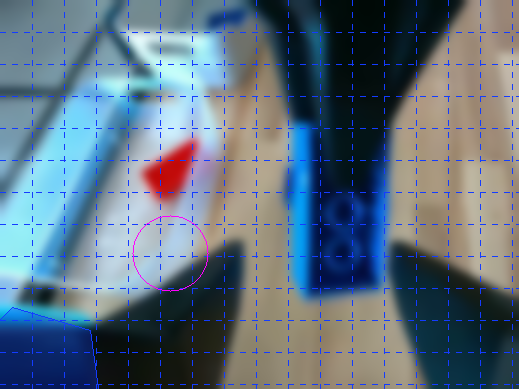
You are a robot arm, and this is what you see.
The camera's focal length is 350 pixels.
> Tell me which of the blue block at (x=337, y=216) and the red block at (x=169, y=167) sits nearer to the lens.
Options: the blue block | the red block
the blue block
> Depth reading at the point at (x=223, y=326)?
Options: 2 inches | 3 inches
3 inches
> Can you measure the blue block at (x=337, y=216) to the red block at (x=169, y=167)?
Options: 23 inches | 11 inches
11 inches
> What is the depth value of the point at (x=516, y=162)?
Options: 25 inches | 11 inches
11 inches
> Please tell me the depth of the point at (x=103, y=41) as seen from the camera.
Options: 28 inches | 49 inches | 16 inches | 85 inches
85 inches
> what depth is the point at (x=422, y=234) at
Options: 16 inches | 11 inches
11 inches
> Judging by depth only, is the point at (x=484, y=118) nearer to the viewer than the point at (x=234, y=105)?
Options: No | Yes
Yes
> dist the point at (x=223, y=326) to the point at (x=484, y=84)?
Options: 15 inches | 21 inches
15 inches
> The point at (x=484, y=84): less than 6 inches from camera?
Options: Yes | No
No
